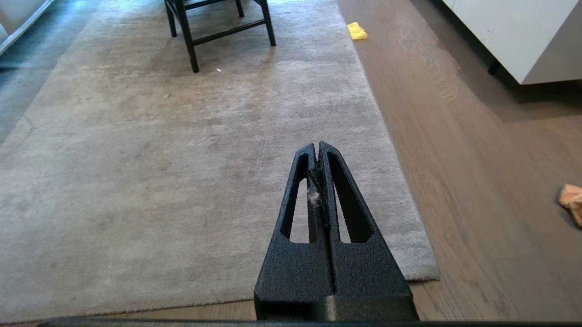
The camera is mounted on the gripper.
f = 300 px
[INFO] distance camera to the surface at 509,84: 1188 mm
[INFO] depth at the surface at 279,77: 1265 mm
[INFO] the surface at 37,162 range from camera: 1028 mm
[INFO] farthest of the surface at 161,150 and the surface at 172,258: The surface at 161,150
[INFO] dist the surface at 279,77 to the surface at 418,159: 663 mm
